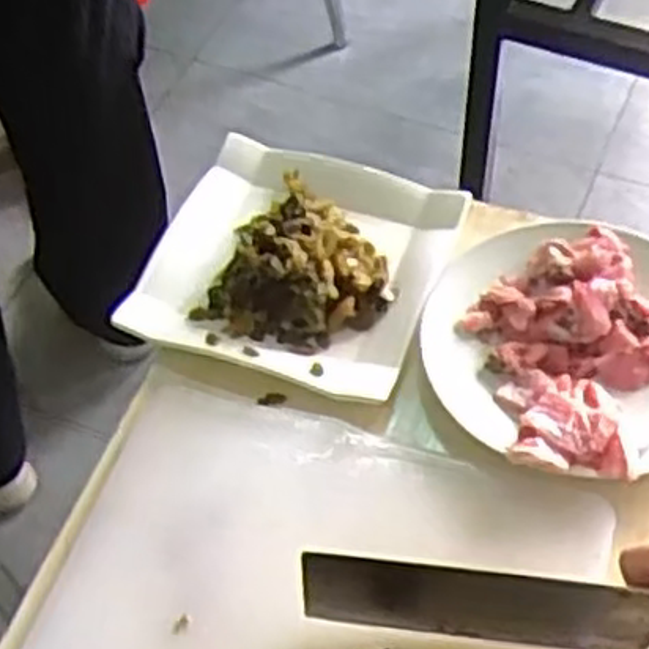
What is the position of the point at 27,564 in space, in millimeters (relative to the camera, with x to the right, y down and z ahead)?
(-413, 335, 1520)

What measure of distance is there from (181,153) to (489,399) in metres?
1.496

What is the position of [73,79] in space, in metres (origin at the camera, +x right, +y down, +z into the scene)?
(-0.281, -0.274, 1.247)

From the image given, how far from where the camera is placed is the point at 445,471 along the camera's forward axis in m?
0.681

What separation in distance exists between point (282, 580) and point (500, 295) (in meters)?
0.253

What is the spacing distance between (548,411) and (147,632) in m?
0.282

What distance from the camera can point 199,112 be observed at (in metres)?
2.088

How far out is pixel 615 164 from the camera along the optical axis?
1970 millimetres

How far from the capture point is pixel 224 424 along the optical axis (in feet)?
2.324

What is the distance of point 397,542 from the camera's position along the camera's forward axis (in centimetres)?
66.5

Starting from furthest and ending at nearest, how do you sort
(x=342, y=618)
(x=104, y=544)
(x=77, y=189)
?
(x=77, y=189)
(x=104, y=544)
(x=342, y=618)

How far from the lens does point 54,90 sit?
125.8cm

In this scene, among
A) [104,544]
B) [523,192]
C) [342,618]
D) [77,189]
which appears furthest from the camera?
[523,192]

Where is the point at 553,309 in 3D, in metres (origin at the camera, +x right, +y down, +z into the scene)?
(0.158, -0.010, 0.742)

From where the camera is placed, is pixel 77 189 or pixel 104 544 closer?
pixel 104 544

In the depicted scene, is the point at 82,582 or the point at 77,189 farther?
the point at 77,189

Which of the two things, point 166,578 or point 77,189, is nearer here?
point 166,578

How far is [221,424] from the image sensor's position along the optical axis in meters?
0.709

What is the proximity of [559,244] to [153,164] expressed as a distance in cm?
74.9

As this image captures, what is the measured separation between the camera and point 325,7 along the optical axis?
2.169 meters

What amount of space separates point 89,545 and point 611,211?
1401mm

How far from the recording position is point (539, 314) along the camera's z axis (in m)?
0.744

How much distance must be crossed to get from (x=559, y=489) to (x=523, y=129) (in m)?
1.414
